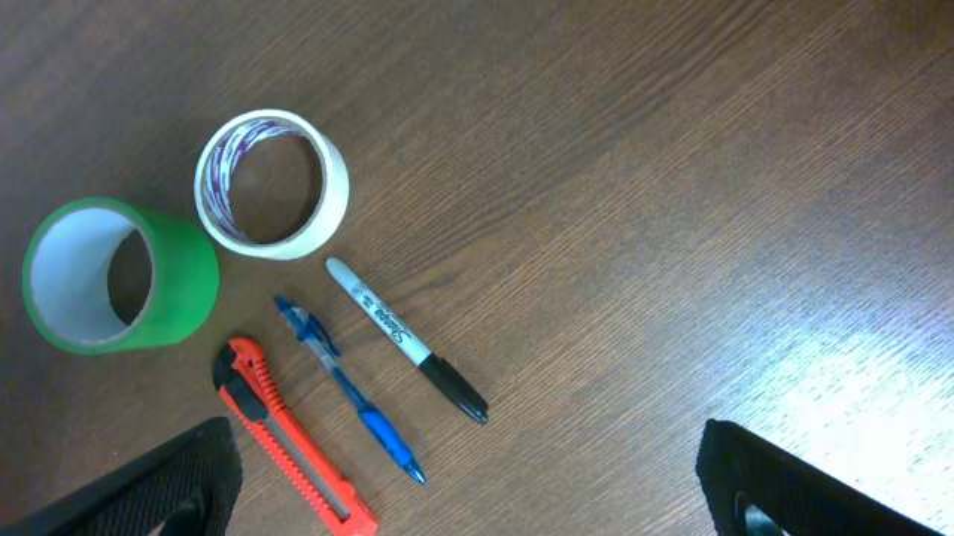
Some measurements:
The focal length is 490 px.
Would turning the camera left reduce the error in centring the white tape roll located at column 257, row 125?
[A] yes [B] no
A
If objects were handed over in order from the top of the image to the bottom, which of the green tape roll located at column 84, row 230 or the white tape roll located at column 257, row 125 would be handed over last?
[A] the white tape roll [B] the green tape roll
B
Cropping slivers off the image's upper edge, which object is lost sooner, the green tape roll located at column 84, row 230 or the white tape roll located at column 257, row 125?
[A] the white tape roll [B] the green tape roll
A
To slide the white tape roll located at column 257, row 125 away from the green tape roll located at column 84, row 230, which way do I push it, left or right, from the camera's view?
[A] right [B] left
A
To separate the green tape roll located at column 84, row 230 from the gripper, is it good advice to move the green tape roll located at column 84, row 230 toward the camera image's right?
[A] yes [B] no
B
